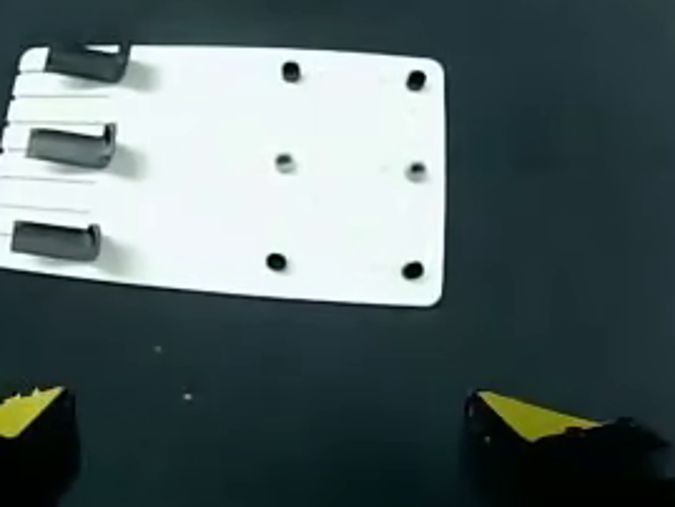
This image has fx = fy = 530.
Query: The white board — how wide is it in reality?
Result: 6.2 inches
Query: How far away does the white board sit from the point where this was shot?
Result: 12.8 inches
